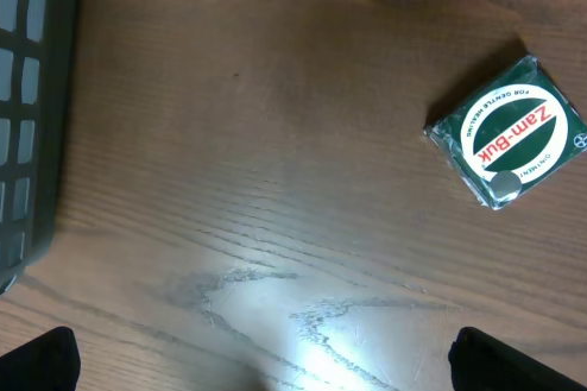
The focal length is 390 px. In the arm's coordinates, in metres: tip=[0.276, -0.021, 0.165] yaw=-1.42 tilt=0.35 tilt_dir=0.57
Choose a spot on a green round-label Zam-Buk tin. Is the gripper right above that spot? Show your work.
Green round-label Zam-Buk tin: at (515, 132)
Spot straight below the gripper: (296, 227)
Gap right in the picture ≈ 0.124 m
Gap up in the picture ≈ 0.064 m
Picture right, in the arm's axes = (cos(yaw), sin(yaw)) = (cos(-1.42), sin(-1.42)) = (0.150, -0.989)
Picture up, in the arm's axes = (-sin(yaw), cos(yaw)) = (0.989, 0.150)
Move = gap right × picture right + gap up × picture up = 0.124 × (0.150, -0.989) + 0.064 × (0.989, 0.150) = (0.082, -0.113) m
Target = tip + move = (0.276, -0.021) + (0.082, -0.113) = (0.358, -0.134) m
Length of the move = √(0.082² + (-0.113)²) = 0.140 m
Lined up (within 0.02 m)? 0.140 ≥ 0.02, so no
